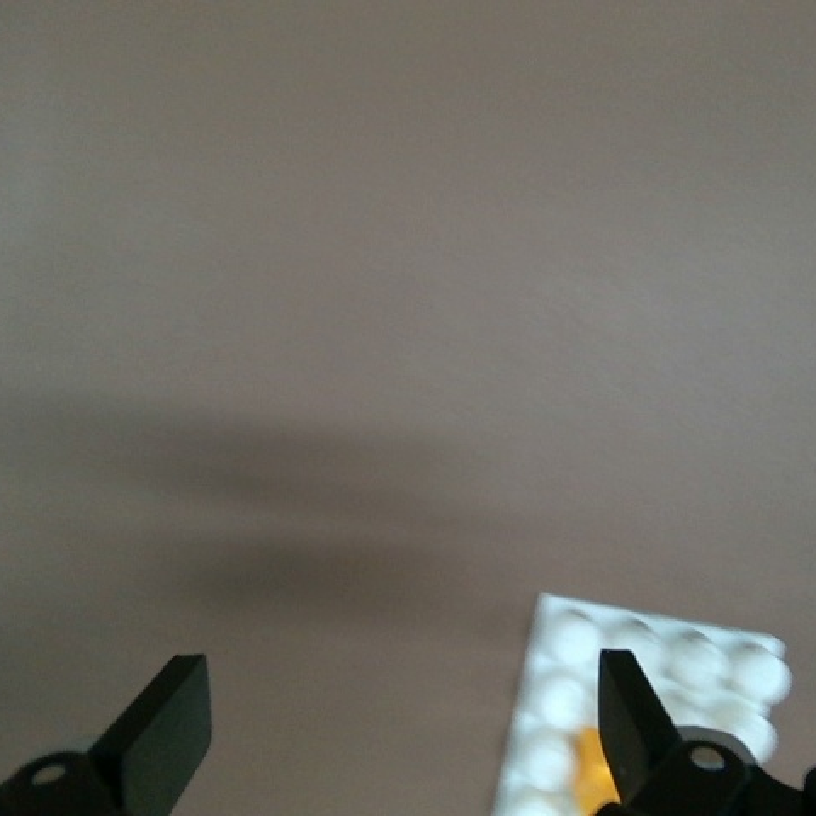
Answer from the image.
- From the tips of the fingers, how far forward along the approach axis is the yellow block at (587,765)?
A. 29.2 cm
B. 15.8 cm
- B. 15.8 cm
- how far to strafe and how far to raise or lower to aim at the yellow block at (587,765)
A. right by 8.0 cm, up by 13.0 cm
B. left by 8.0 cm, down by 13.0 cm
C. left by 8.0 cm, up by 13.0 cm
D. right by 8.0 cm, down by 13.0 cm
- D. right by 8.0 cm, down by 13.0 cm
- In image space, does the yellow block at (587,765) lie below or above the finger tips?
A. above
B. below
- B. below
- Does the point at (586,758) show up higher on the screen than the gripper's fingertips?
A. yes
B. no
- B. no
